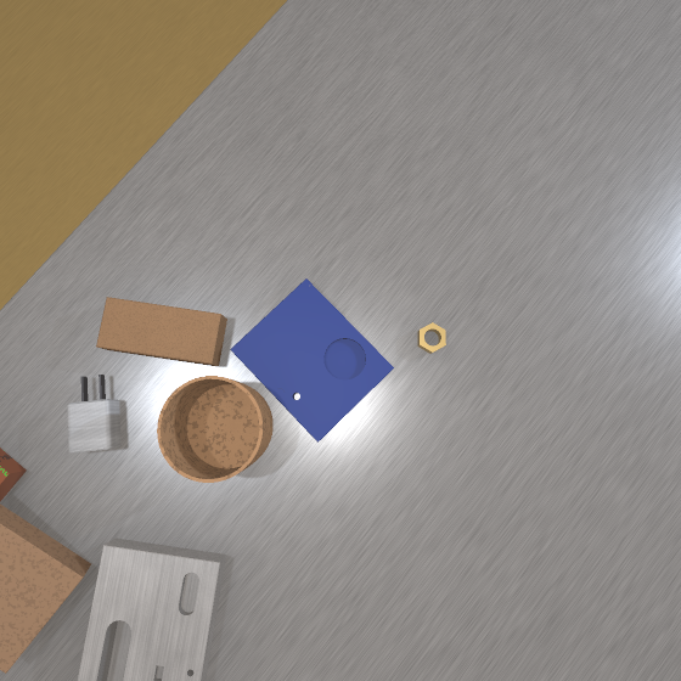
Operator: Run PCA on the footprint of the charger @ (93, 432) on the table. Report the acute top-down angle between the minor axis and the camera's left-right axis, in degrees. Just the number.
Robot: 6
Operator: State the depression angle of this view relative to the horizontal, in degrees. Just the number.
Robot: 82
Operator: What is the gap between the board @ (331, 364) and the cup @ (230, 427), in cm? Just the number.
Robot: 0.7
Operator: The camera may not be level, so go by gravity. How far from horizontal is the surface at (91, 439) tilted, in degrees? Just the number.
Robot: 0
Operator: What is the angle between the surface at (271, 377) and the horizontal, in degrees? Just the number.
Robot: 0
